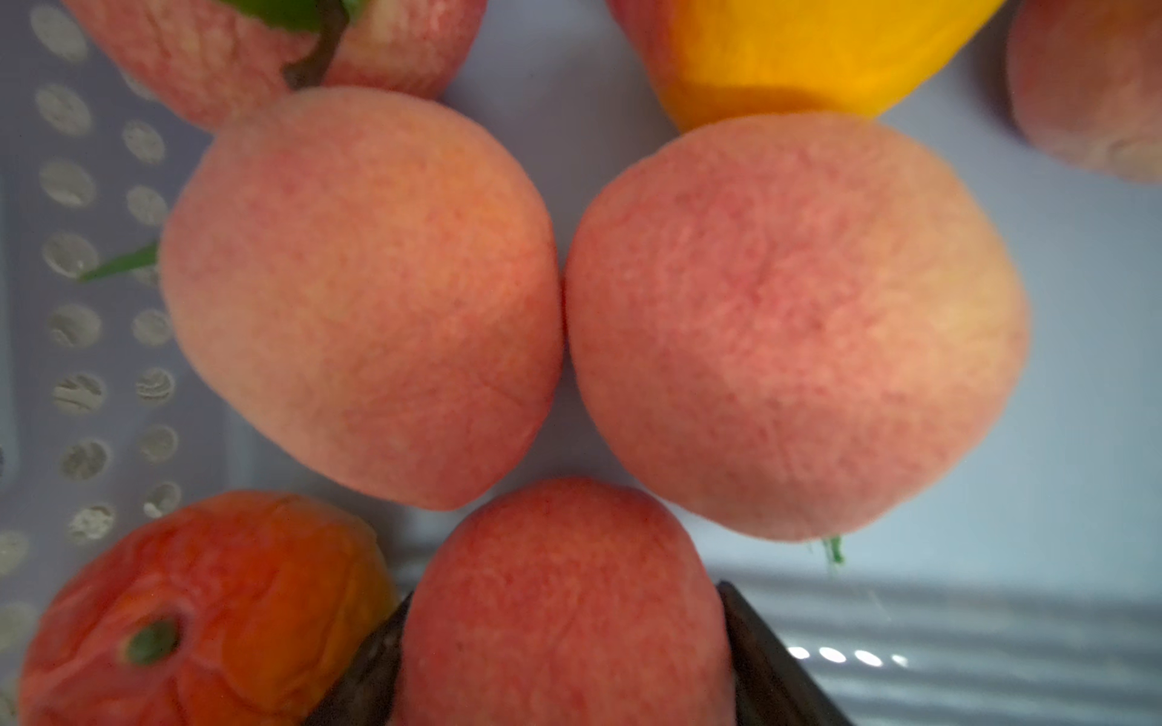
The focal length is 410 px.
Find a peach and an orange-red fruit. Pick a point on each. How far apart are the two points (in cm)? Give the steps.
Peach: at (566, 565), depth: about 7.0 cm
Orange-red fruit: at (188, 610), depth: about 7.2 cm
Difference across the image: about 6.7 cm
Depth difference = 7.2 - 7.0 = 0.2 cm
Total distance = sqrt(difference across the image^2 + depth difference^2) = sqrt(6.7^2 + 0.2^2) = 6.7 cm
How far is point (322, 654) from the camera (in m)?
0.076
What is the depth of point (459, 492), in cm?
7.7
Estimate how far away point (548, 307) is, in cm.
7.4
